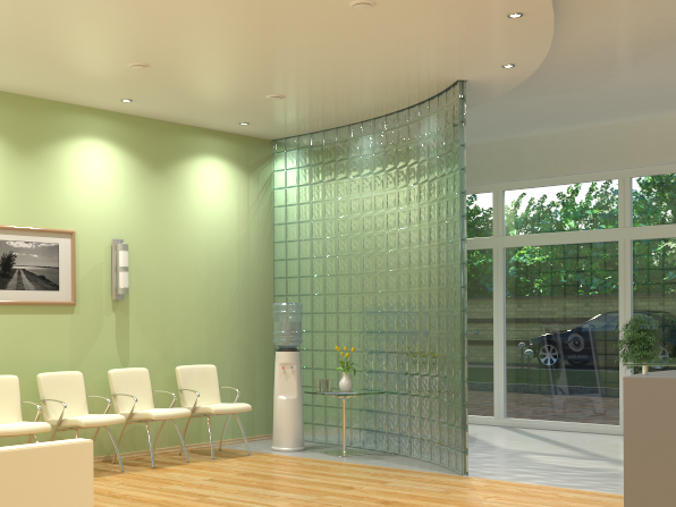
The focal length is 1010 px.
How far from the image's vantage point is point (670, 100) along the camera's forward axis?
1029 centimetres

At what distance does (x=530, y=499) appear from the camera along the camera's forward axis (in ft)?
24.0

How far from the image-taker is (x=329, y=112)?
32.6 feet

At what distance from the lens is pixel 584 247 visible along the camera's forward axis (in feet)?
38.7

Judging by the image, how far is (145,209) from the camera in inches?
393

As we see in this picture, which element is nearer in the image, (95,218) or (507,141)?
(95,218)

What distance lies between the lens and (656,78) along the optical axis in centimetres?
936

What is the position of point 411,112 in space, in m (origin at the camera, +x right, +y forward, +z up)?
(0.69, 9.71, 1.33)

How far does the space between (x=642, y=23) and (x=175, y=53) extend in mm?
3478

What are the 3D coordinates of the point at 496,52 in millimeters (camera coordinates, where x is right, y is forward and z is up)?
(1198, 7795, 1517)

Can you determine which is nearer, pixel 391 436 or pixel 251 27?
pixel 251 27

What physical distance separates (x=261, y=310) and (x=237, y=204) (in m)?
1.20

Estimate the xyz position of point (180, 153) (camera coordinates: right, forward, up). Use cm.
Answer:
(-161, 1037, 102)

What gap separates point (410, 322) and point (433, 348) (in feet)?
1.68

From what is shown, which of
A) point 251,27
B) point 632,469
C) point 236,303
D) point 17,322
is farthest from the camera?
point 236,303

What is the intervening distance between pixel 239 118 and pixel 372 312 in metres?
2.36

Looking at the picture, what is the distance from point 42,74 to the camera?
8.26 m

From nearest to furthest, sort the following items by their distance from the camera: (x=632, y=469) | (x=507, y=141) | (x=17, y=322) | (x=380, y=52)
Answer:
(x=632, y=469), (x=380, y=52), (x=17, y=322), (x=507, y=141)

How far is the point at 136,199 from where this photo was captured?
9892mm

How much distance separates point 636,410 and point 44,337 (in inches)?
240

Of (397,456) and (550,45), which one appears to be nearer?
(550,45)

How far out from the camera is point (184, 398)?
32.3 ft

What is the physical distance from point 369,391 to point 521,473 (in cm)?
190
